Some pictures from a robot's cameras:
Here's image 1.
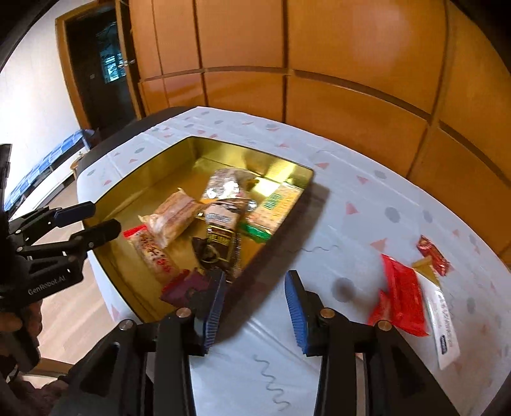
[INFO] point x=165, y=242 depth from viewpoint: 233 mm
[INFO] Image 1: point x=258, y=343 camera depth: 171 mm
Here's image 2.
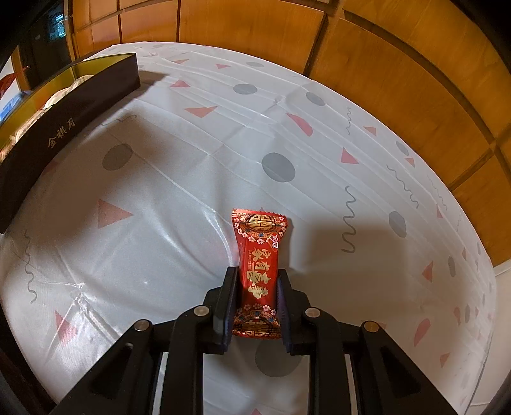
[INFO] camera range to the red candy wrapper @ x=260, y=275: 107 mm
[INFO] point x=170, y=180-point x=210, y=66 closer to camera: point x=170, y=180
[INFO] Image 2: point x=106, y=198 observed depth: 120 mm
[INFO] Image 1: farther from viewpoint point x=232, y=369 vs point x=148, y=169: point x=148, y=169
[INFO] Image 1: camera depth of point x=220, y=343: 171 mm
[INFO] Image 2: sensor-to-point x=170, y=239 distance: 120 mm
